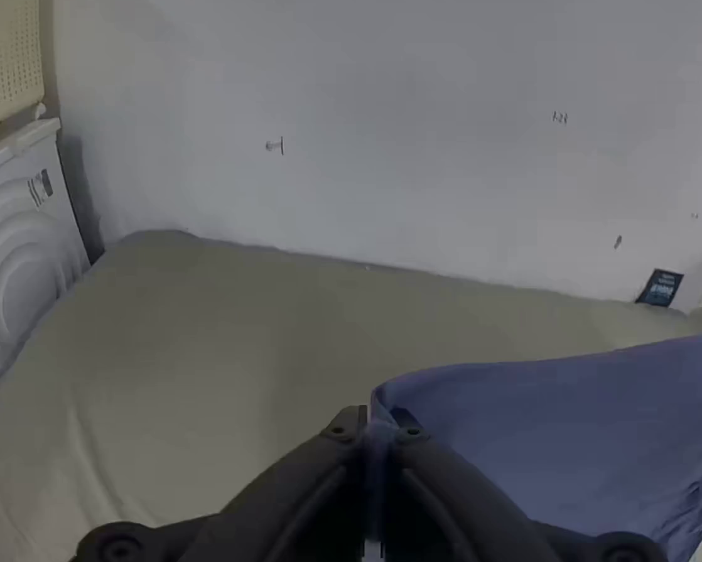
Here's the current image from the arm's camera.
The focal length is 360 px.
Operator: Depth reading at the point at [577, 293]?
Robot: roughly 96.7 cm
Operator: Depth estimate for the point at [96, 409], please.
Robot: roughly 49.5 cm
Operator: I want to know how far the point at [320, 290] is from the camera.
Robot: roughly 82.6 cm
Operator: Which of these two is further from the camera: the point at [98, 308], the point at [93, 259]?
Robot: the point at [93, 259]
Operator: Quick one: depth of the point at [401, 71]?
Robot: roughly 65.8 cm
